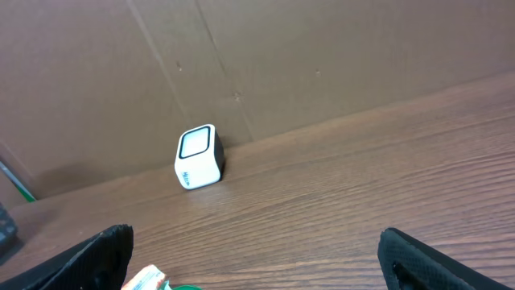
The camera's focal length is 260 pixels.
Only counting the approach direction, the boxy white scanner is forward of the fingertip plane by 39.2 centimeters.
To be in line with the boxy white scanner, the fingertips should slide 11.5 centimeters to the left.
